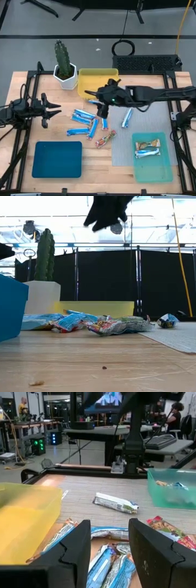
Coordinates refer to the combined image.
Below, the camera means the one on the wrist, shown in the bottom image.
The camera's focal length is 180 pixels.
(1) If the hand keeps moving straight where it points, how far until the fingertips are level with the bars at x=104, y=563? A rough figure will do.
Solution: 0.14 m
